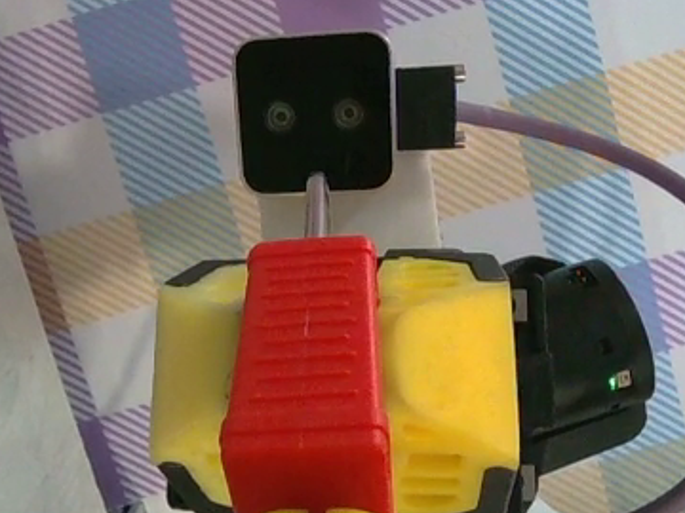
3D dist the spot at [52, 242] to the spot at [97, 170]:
7.8 centimeters
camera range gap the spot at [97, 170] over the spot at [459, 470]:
53.1 centimeters
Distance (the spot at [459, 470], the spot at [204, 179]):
56.7 centimeters
